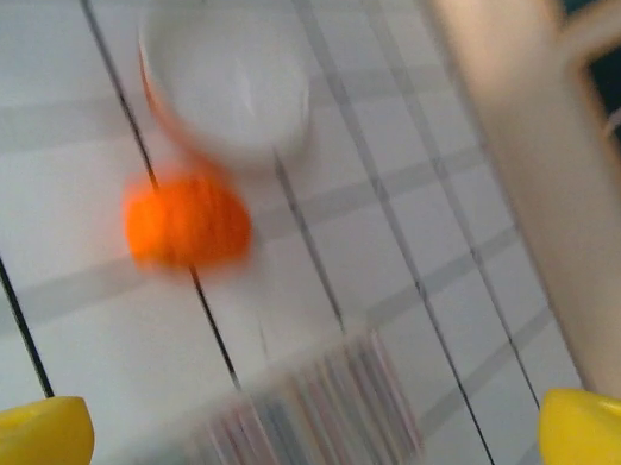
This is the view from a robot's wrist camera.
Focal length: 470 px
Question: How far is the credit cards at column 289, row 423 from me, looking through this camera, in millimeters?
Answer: Roughly 251 mm from the viewpoint.

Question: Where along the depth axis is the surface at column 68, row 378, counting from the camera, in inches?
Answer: Roughly 9.6 in from the viewpoint.

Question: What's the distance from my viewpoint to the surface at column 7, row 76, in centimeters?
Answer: Depth: 26.8 cm.

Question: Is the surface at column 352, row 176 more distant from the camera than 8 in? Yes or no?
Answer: yes

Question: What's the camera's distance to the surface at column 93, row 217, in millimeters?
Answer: Estimated at 275 mm.

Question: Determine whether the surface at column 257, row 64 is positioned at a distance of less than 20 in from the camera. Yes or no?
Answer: yes

